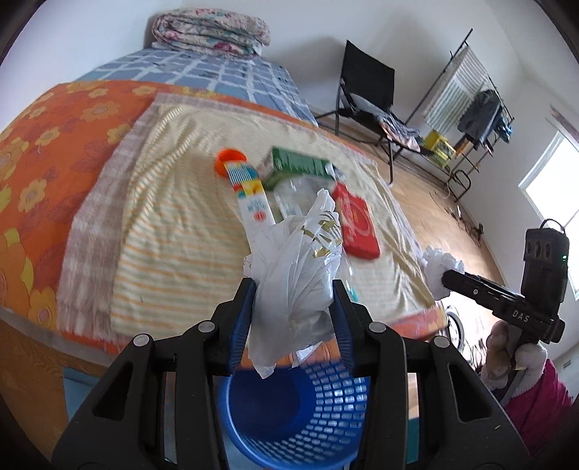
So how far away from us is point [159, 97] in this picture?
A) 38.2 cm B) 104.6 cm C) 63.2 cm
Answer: A
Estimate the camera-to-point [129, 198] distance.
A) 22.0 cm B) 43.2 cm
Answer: A
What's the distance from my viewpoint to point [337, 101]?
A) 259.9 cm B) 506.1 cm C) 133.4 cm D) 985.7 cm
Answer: C
